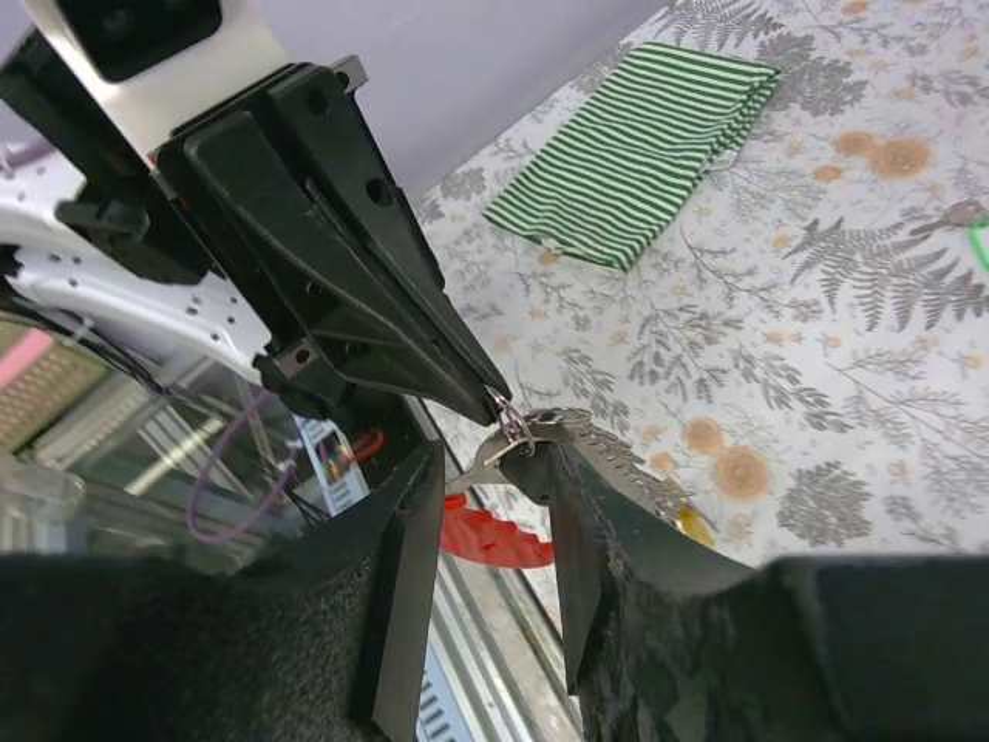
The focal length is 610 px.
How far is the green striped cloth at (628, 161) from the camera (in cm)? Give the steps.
Actual size ≈ 27.2 cm
Endpoints: (550, 247), (724, 56)
Apparent size = √((724 - 550)² + (247 - 56)²) = 258 px
Distance = focal length × actual size / apparent size = 610 × 27.2 / 258 = 64.3 cm
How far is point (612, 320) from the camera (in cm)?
55.6
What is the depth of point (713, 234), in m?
0.555
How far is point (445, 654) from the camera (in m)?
0.477
